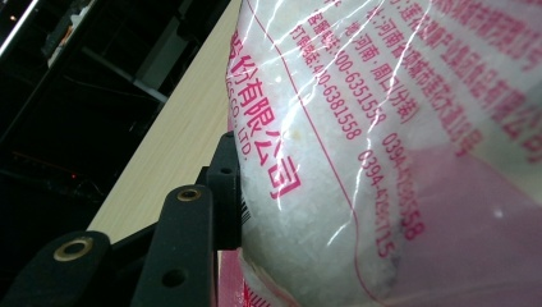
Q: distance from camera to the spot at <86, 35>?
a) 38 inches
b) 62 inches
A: a
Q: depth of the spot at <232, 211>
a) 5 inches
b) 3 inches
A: b
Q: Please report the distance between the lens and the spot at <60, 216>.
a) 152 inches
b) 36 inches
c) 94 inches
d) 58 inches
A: d
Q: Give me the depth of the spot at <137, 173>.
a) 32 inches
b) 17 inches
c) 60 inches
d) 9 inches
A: b
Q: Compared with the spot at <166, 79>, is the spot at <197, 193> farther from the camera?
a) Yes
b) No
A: b
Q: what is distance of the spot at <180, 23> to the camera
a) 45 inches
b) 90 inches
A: a
